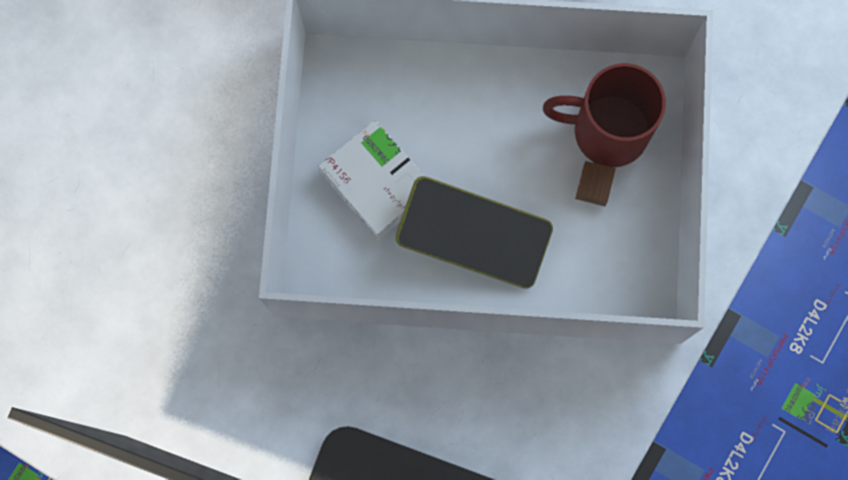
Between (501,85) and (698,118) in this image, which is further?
(501,85)

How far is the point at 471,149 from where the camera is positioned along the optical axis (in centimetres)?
137.3

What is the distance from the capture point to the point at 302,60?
1388 millimetres

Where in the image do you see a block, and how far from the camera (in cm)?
(595,183), 134.5 cm

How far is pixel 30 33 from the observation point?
1.41m

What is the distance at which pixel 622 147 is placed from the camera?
129.4cm

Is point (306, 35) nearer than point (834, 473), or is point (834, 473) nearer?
point (306, 35)

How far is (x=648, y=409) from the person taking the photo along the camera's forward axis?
4.341ft

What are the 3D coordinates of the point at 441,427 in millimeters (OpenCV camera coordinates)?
(17, 182, 1322)

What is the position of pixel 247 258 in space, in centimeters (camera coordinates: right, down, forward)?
(-17.6, 1.8, 135.7)

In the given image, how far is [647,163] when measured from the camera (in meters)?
1.37

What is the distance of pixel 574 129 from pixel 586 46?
0.09 metres

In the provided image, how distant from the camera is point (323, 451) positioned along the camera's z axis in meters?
1.31

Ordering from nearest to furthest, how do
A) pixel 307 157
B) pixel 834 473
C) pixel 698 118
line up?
pixel 698 118, pixel 307 157, pixel 834 473

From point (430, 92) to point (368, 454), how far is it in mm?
369

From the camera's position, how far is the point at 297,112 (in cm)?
137.5

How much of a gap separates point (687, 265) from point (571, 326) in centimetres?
12.8

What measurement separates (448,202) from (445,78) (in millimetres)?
151

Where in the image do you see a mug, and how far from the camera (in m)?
(616, 111), 1.375 m
